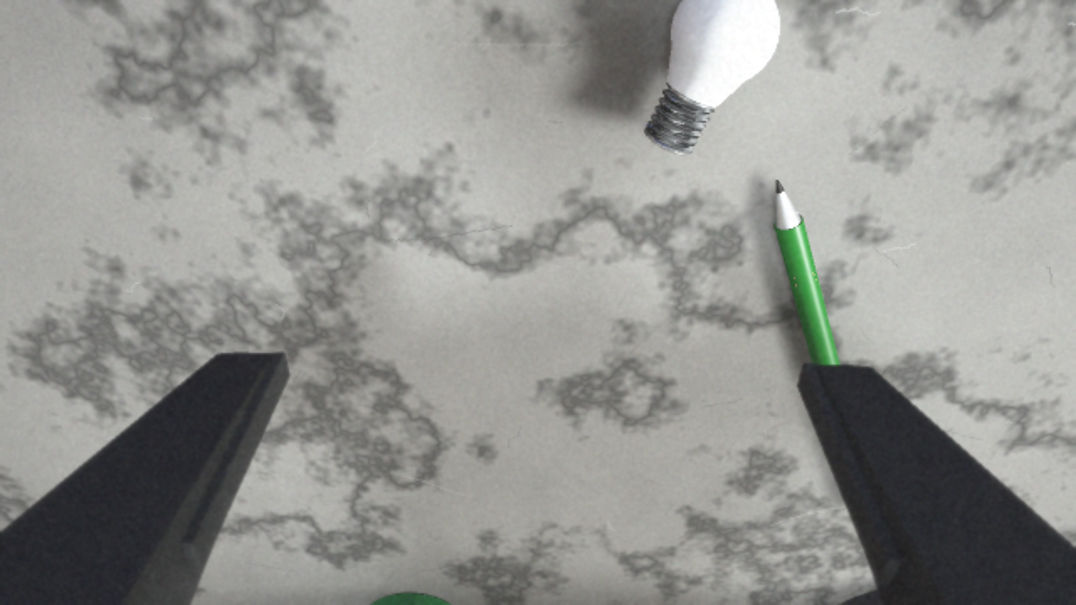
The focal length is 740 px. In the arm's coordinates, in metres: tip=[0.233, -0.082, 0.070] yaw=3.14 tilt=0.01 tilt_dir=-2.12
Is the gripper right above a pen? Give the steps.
Pen: at (804, 279)
Spot straight below the gripper: (546, 140)
Gap right in the image ≈ 0.066 m
Gap up in the image ≈ -0.033 m
Image right, in the arm's axes = (cos(yaw), sin(yaw)) = (cos(3.14), sin(3.14)) = (-1.000, 0.002)
Image up, in the arm's axes = (-sin(yaw), cos(yaw)) = (-0.002, -1.000)
Move = gap right × image right + gap up × image up = 0.066 × (-1.000, 0.002) + (-0.033) × (-0.002, -1.000) = (-0.066, 0.033) m
New position = tip + move = (0.233, -0.082) + (-0.066, 0.033) = (0.167, -0.049) m
Distance to move = √((-0.066)² + 0.033²) = 0.074 m
Lined up (within 0.02 m)? 0.074 ≥ 0.02, so no
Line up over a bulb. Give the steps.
Bulb: at (710, 64)
Spot straight below the gripper: (546, 140)
Gap right in the image ≈ 0.032 m
Gap up in the image ≈ 0.024 m
Image right, in the arm's axes = (cos(yaw), sin(yaw)) = (cos(3.14), sin(3.14)) = (-1.000, 0.002)
Image up, in the arm's axes = (-sin(yaw), cos(yaw)) = (-0.002, -1.000)
Move = gap right × image right + gap up × image up = 0.032 × (-1.000, 0.002) + 0.024 × (-0.002, -1.000) = (-0.032, -0.024) m
New position = tip + move = (0.233, -0.082) + (-0.032, -0.024) = (0.201, -0.106) m
Distance to move = √((-0.032)² + (-0.024)²) = 0.040 m
Lined up already (within 0.02 m)? 0.040 ≥ 0.02, so no
